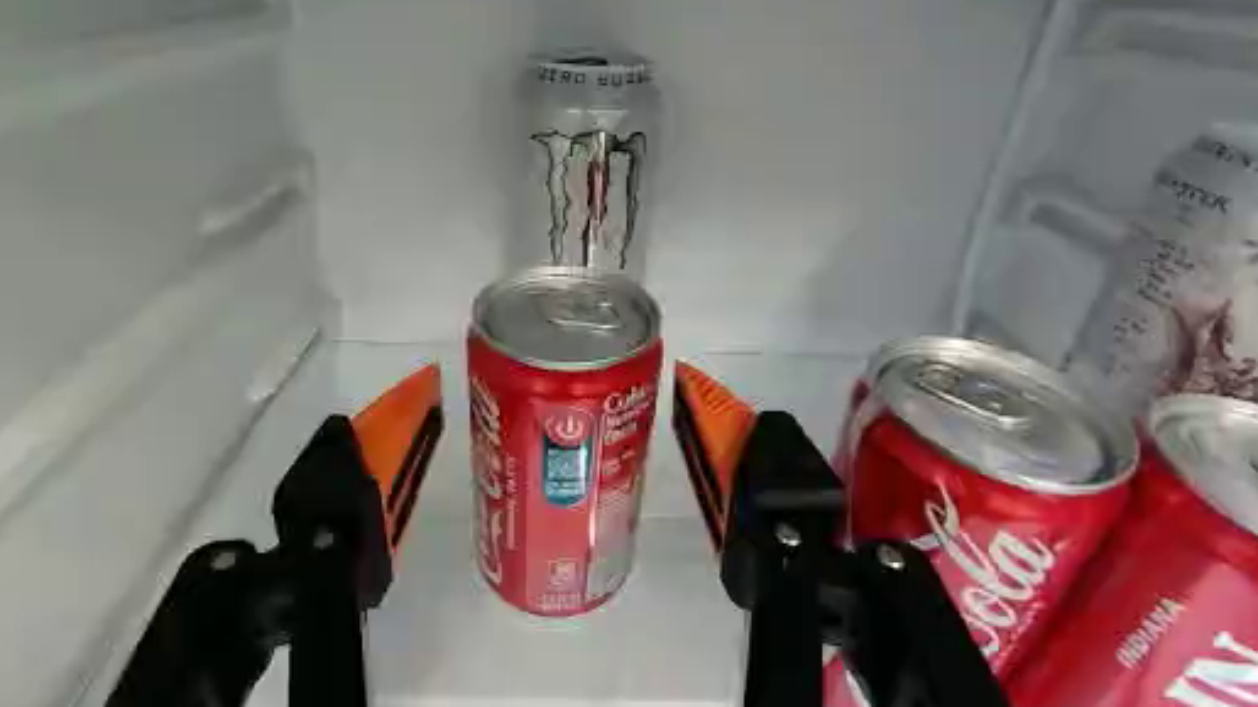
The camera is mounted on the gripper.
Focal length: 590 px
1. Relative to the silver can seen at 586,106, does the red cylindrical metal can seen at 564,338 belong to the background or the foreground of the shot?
the foreground
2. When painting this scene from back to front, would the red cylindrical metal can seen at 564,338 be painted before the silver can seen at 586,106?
no
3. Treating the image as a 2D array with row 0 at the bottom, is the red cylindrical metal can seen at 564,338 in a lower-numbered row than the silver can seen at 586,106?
yes
